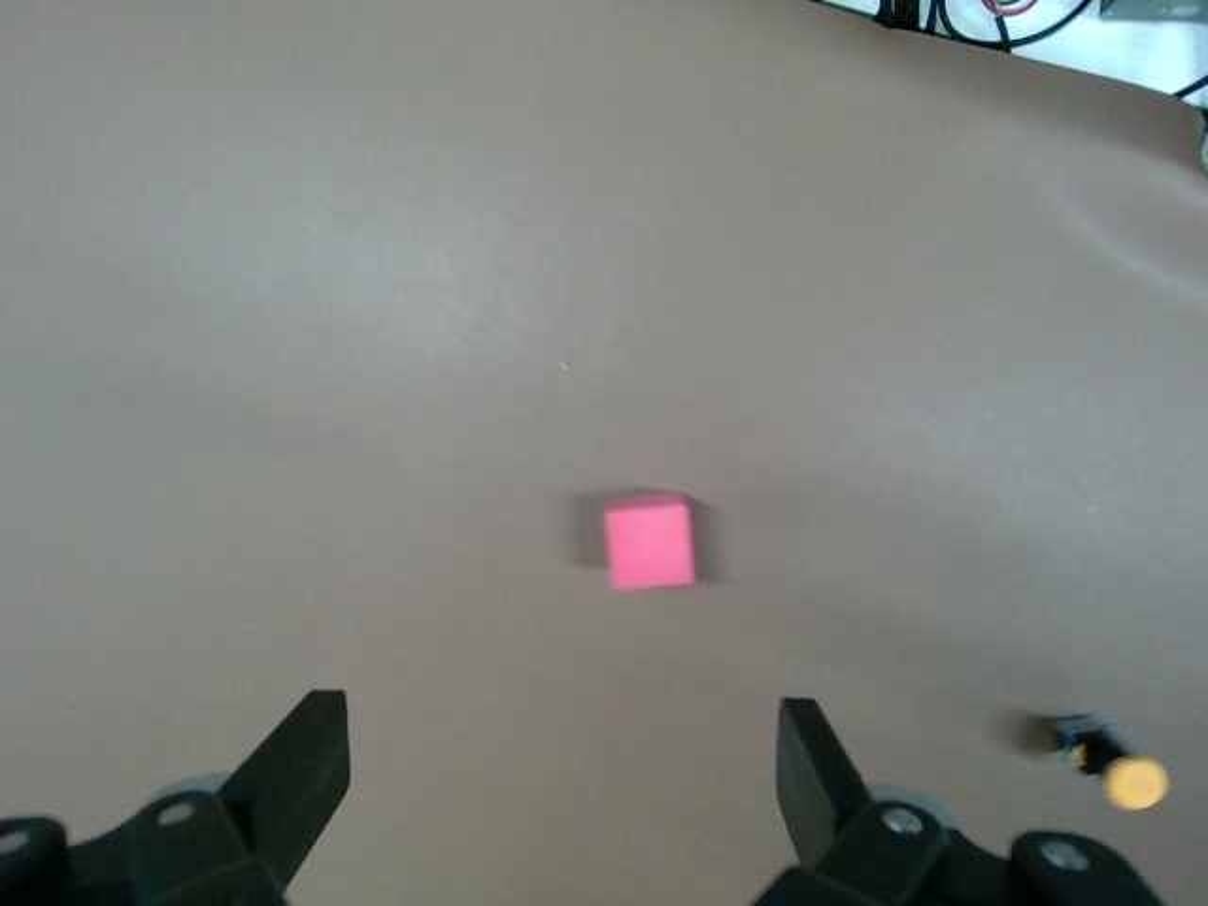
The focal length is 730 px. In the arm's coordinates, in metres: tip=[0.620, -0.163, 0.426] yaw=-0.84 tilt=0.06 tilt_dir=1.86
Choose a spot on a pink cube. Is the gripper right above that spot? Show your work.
Pink cube: pixel (652, 544)
Where the gripper would land: (623, 514)
Offset right in the picture: about 0.020 m
Offset up in the picture: about -0.022 m
Picture right, in the arm's axes = (cos(yaw), sin(yaw)) = (cos(-0.84), sin(-0.84)) = (0.667, -0.745)
Picture up, in the arm's axes = (-sin(yaw), cos(yaw)) = (0.745, 0.667)
Move = offset right * picture right + offset up * picture up = 0.020 * (0.667, -0.745) + (-0.022) * (0.745, 0.667) = (-0.003, -0.030) m
Target = tip + move = (0.620, -0.163) + (-0.003, -0.030) = (0.617, -0.193) m
Distance to move = sqrt((-0.003)^2 + (-0.030)^2) = 0.030 m
Lined up (within 0.02 m)? 0.030 >= 0.02, so no
